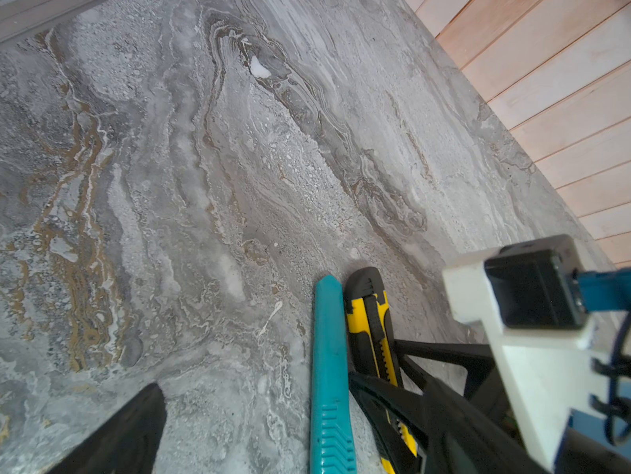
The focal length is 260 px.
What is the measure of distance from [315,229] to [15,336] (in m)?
0.196

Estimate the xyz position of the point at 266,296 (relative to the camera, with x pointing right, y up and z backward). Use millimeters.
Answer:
(-38, -41, -195)

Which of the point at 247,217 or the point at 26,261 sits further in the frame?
the point at 247,217

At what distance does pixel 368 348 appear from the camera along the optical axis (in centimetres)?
20.9

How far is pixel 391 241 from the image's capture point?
0.274m

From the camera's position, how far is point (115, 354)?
141 millimetres

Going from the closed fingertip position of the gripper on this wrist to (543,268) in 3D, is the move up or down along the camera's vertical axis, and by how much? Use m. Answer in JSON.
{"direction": "up", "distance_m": 0.042}

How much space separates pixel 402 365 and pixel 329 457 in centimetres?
8.9

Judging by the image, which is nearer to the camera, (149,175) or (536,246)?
(536,246)

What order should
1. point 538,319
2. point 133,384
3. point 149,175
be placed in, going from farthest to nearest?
1. point 149,175
2. point 133,384
3. point 538,319

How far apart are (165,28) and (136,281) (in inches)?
7.51

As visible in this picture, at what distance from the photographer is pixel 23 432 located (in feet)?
0.377

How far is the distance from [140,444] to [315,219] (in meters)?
0.183

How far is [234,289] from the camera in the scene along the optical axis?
18.4 cm

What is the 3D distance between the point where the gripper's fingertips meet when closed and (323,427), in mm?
111

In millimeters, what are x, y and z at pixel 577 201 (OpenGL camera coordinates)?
(491, 62, -546)

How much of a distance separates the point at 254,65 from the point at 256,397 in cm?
25.9

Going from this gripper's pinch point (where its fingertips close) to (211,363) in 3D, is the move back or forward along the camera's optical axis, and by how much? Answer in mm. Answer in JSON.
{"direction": "forward", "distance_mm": 73}

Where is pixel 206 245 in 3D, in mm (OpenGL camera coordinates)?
(-78, -6, -182)

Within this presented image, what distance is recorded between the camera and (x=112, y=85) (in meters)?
0.177

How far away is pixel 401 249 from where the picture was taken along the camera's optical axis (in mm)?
279

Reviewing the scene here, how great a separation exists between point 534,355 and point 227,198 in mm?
194

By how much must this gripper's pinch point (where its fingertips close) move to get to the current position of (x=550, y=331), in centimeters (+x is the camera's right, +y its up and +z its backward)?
(9.9, 1.9, -1.8)

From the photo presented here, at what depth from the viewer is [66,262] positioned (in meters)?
0.140

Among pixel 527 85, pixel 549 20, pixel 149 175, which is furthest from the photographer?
pixel 527 85

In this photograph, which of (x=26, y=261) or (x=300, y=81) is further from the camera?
(x=300, y=81)

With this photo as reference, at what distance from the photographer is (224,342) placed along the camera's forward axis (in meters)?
0.172
